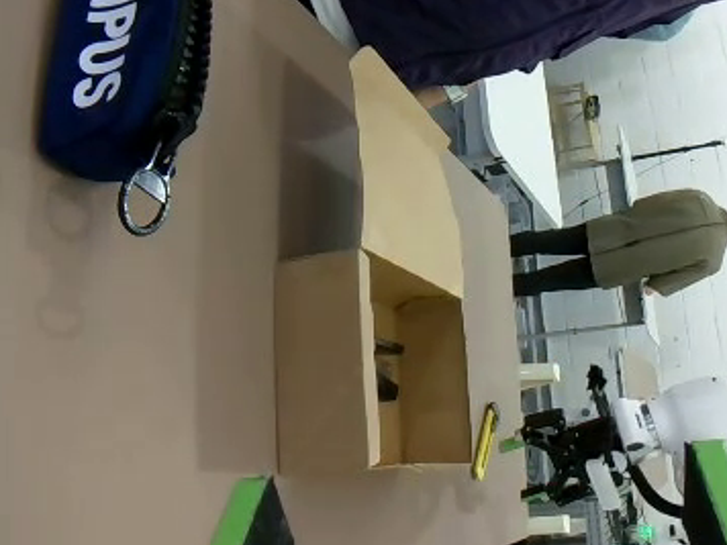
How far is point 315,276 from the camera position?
62.3 cm

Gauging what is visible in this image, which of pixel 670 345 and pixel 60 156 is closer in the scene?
pixel 60 156

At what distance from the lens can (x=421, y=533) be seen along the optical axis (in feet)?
2.704

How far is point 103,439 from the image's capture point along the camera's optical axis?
440 mm

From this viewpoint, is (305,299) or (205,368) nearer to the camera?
(205,368)

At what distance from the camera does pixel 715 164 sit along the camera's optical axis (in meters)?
4.193

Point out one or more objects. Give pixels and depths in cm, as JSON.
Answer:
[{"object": "box", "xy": [319, 364], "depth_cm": 60.5}]

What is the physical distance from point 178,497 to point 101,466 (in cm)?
7.5

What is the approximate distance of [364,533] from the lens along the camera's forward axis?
27.84 inches

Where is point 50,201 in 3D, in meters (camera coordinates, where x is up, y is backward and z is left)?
(0.043, -0.429, 0.195)

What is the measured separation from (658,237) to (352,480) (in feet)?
8.990

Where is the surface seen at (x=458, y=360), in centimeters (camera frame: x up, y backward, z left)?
(-9.6, -80.1, -10.3)

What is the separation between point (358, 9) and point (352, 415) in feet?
1.659

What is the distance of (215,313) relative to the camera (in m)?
0.563

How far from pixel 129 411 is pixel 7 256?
0.132 m

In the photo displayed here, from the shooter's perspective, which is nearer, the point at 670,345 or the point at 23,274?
the point at 23,274

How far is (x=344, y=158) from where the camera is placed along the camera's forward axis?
0.790m

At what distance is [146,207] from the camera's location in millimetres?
508
